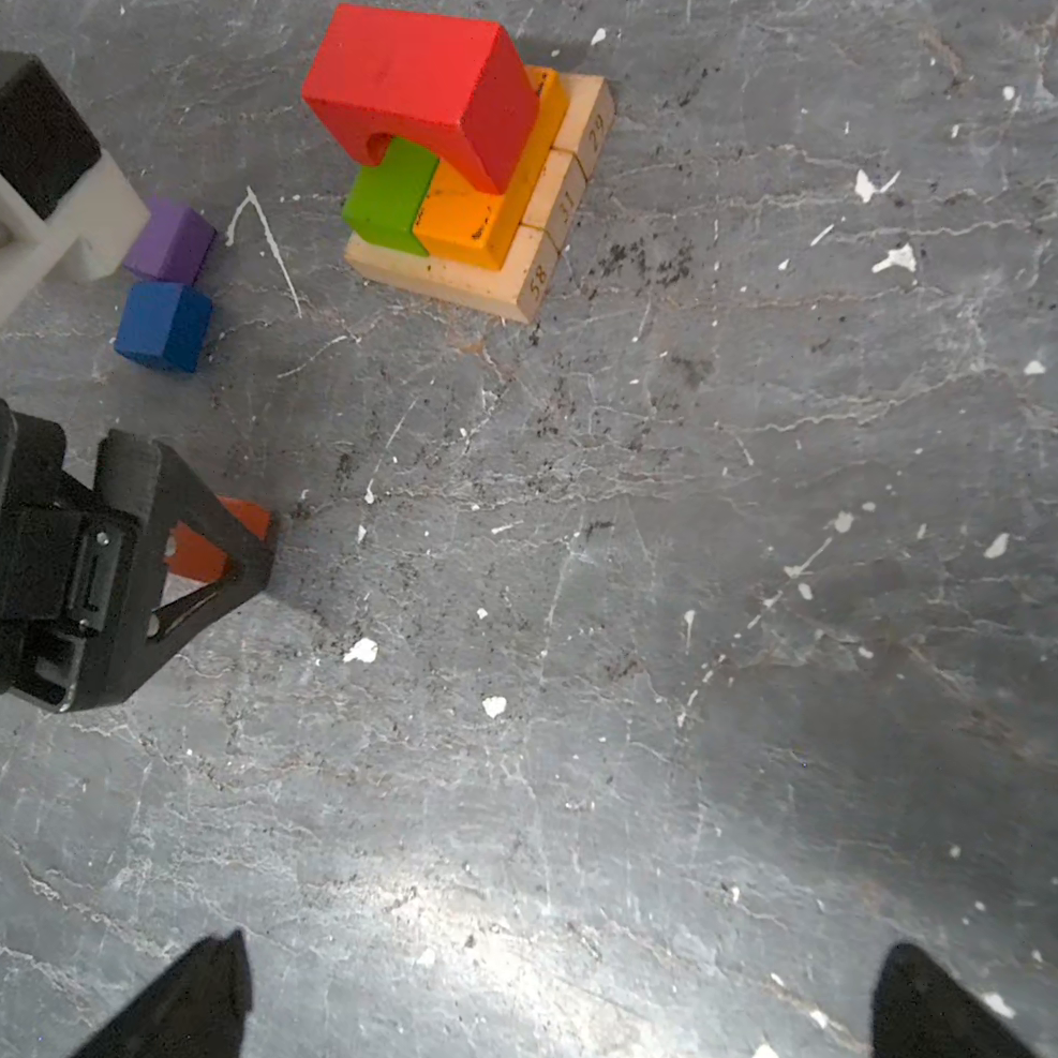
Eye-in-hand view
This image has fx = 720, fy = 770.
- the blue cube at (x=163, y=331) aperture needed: 3 cm
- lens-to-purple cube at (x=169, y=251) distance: 29 cm
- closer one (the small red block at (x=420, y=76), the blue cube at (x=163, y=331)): The small red block
